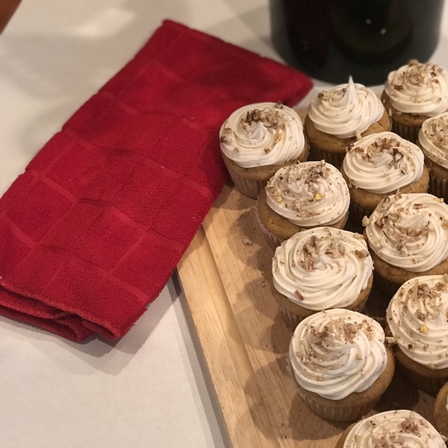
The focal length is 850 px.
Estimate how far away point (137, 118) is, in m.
0.713
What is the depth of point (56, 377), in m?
0.609
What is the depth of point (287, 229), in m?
0.621
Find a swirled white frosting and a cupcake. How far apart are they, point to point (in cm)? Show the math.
Swirled white frosting: at (322, 268), depth ≈ 57.4 cm
Cupcake: at (340, 363), depth ≈ 53.2 cm
Offset in the image plane ≈ 5.8 cm
Depth offset = 57.4 − 53.2 = 4.2 cm
Distance = √(offset in the image plane² + depth offset²) = √(5.8² + 4.2²) = 7.2 cm
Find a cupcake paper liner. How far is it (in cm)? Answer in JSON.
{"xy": [328, 409], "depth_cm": 54.4}
